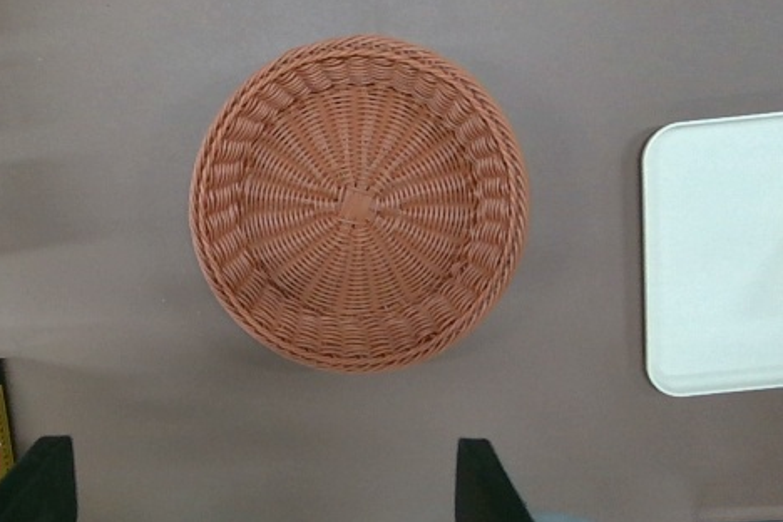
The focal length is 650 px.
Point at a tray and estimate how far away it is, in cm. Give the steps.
Position in the image: (733, 248)
Edge pixels: (745, 116), (745, 390)
Apparent size = 390 - 116 = 274 px
True size ≈ 26.6 cm
Depth = focal length * true size / apparent size = 650 * 26.6 / 274 = 63.1 cm
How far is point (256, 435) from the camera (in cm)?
65.9
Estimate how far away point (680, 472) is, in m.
0.652
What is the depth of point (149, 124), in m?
0.610
